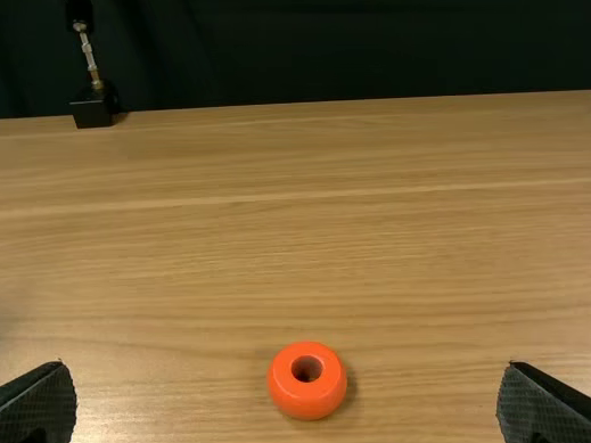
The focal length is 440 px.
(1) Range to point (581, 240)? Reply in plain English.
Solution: Its depth is about 35.5 centimeters.
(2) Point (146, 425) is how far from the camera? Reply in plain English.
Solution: 23.7 centimeters from the camera.
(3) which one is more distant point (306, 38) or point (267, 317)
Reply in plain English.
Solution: Point (306, 38) is more distant.
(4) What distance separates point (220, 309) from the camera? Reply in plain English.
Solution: Roughly 30.5 centimeters.
